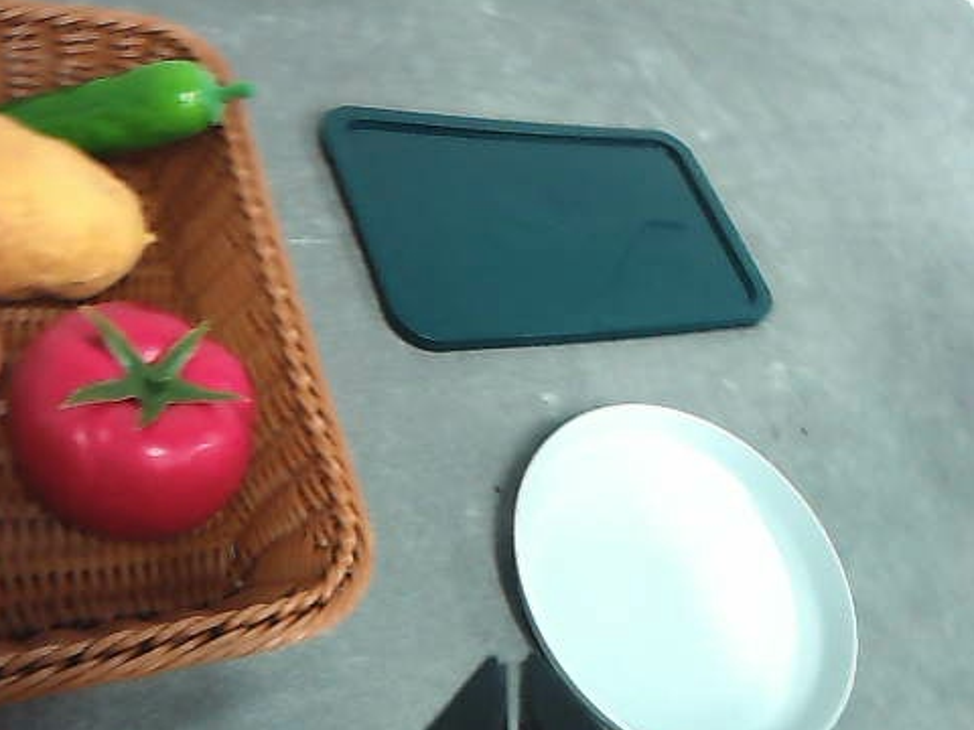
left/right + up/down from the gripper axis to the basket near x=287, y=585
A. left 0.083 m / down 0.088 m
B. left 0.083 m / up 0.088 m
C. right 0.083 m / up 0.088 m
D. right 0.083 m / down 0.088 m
A.
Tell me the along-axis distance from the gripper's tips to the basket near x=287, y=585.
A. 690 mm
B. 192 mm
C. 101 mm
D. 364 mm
B.
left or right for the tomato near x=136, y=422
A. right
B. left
B.
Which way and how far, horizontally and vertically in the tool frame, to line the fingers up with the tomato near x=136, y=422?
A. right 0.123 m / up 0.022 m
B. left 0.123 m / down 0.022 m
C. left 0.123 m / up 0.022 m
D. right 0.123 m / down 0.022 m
B.
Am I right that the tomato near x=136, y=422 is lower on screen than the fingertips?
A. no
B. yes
A.
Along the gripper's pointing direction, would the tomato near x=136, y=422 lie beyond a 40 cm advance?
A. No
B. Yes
A.
